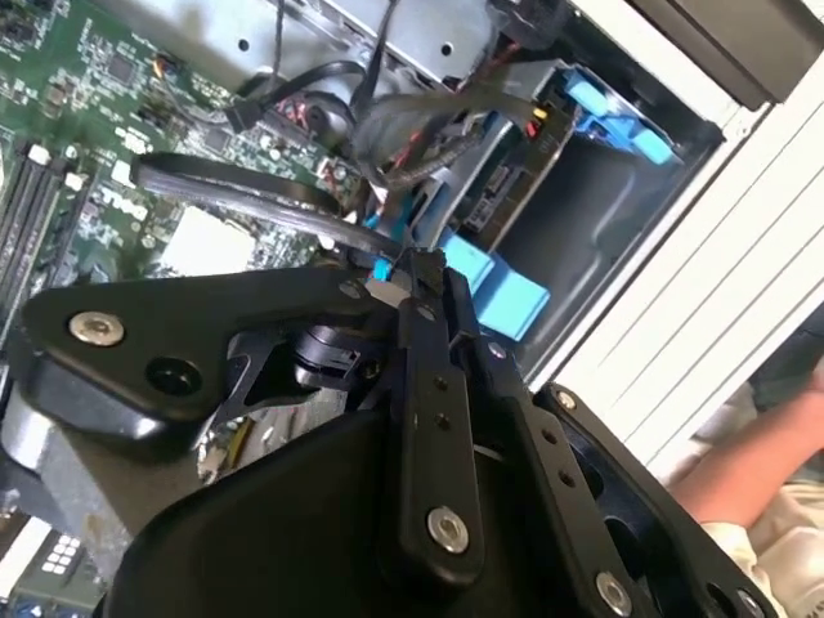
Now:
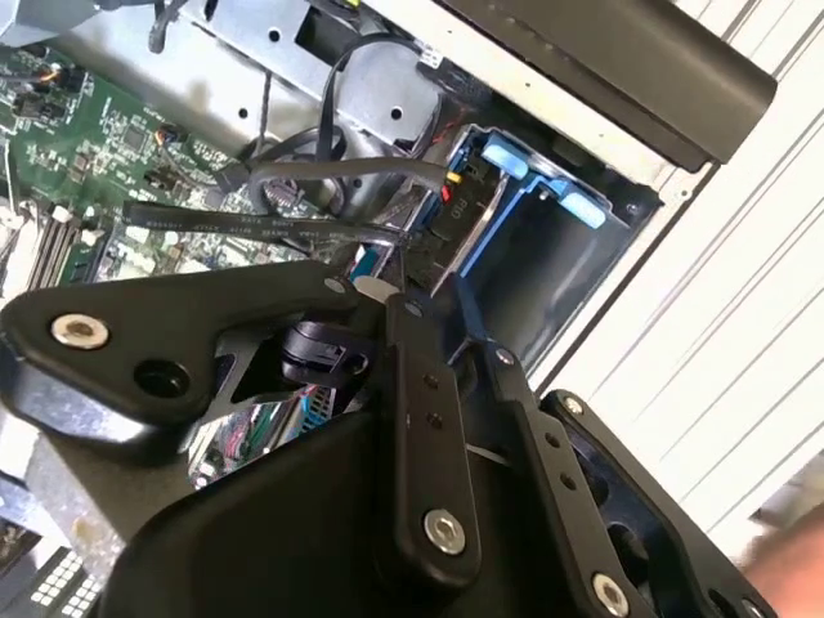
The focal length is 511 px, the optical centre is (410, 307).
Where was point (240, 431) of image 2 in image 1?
hidden
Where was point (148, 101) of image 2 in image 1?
[134, 26]
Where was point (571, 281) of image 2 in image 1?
[614, 214]
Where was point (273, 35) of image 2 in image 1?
out of view
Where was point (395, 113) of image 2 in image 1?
[445, 49]
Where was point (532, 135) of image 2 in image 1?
[611, 72]
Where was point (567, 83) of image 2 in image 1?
[660, 21]
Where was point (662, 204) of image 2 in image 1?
[725, 140]
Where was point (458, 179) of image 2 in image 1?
[545, 116]
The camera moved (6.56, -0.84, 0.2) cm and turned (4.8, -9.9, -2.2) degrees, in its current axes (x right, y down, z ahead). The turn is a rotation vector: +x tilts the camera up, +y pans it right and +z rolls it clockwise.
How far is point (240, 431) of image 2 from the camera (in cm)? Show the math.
Same point in image 1: hidden, so can't triangulate
Depth by eye: about 28.8 cm
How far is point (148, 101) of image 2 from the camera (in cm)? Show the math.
Same point in image 1: (134, 26)
Lens distortion: small
Corrected for the turn = (134, 26) rotated by (-4.8, 9.9, 2.2) degrees = (256, 89)
Shift in x = 256 - 148 = 108 px
Pixels from centre = 256 - 410 = -154 px
Depth = (focal length * move right - pixels from centre * move ahead) / shift = (511 * 6.56 - (-154) * 0.2) / 108 = (3352.16 - (-30.8)) / 108 = 3382.96 / 108 = 31.3 cm
